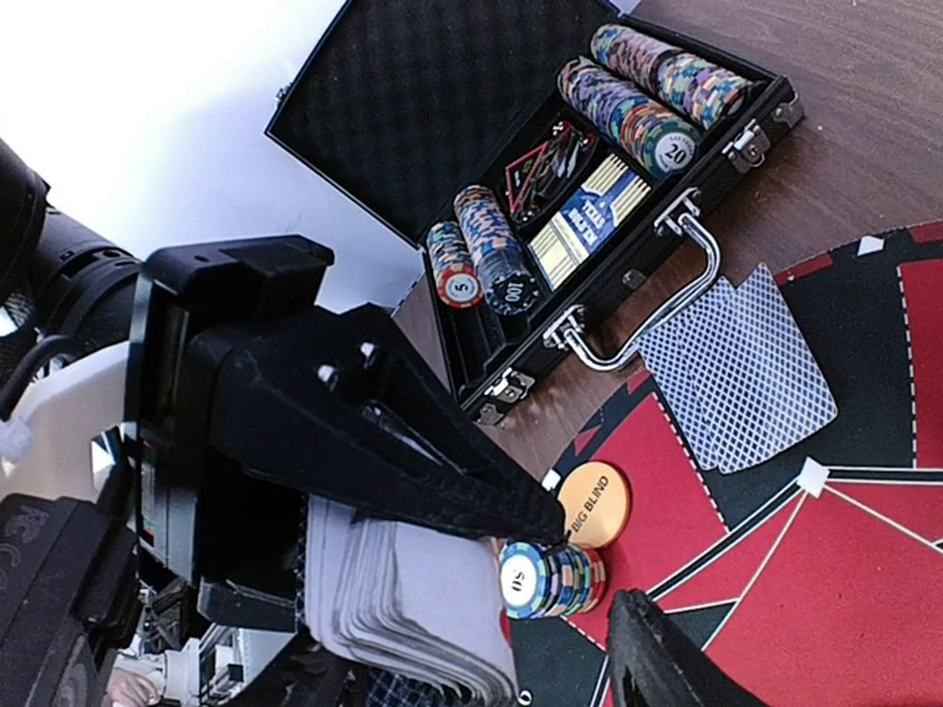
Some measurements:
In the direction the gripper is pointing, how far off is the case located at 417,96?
Approximately 0.42 m.
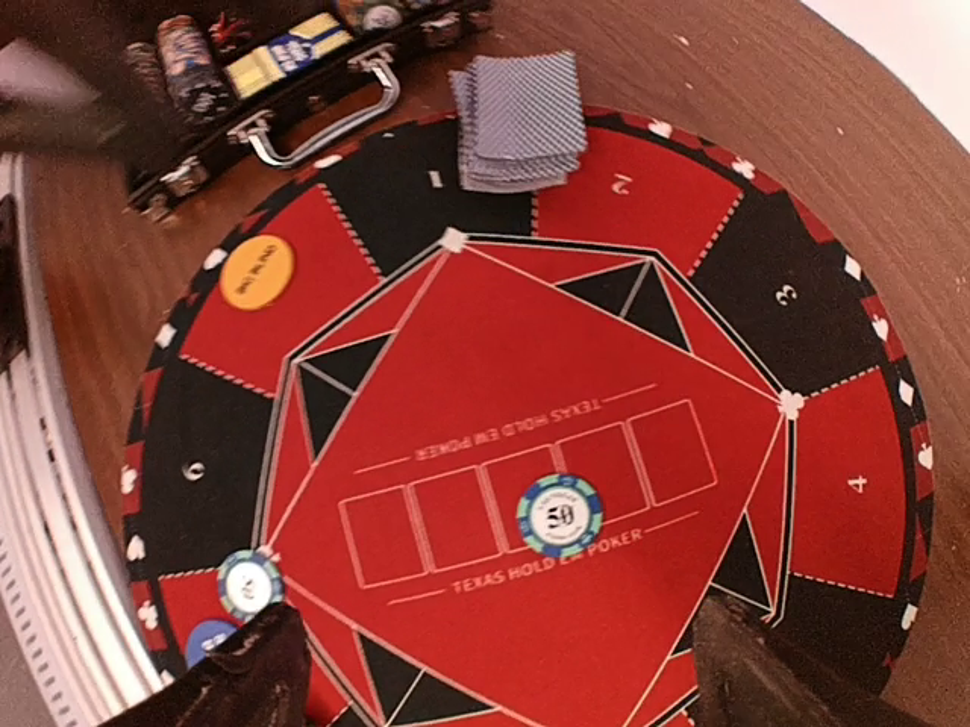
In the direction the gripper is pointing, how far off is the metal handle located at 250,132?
Approximately 0.27 m.
